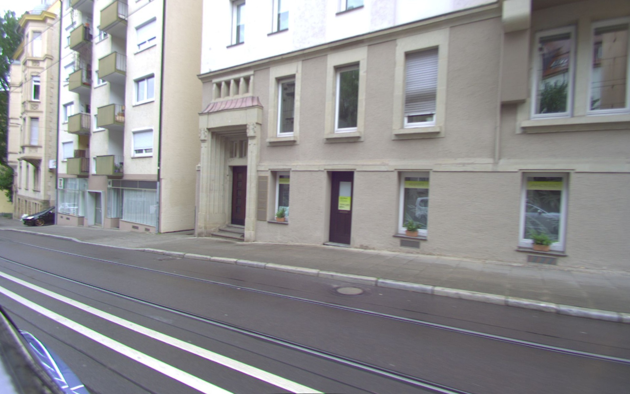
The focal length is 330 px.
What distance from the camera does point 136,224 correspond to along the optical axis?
16.8 metres

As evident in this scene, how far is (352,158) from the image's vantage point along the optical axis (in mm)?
9691

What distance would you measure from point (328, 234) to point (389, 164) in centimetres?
291

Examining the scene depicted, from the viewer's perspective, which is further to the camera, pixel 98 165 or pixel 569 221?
pixel 98 165

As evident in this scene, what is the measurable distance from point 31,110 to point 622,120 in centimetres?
3565

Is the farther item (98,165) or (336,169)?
(98,165)

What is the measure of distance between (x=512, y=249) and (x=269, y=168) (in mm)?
7403

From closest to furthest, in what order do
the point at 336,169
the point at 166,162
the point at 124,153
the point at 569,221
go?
the point at 569,221, the point at 336,169, the point at 166,162, the point at 124,153

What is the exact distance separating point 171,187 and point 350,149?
32.8 feet

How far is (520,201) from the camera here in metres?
7.28

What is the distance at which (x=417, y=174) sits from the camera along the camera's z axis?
8911 mm

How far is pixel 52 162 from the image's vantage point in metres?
25.9

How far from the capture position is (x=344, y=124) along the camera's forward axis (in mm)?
11433

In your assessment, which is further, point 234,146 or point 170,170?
point 170,170

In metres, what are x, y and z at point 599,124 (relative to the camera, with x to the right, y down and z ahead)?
(5.83, -1.40, 6.59)

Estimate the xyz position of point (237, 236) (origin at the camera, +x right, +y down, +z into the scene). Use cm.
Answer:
(-278, 151, 1250)

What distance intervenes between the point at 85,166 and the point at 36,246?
9.97 m

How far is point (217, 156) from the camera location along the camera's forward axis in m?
13.3

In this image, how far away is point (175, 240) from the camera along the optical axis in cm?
1289

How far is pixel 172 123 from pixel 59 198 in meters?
14.8

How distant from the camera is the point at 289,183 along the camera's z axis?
11326 millimetres

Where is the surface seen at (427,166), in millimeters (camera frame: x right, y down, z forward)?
(3003, -722, 8372)

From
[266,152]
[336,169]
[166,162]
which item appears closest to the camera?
[336,169]
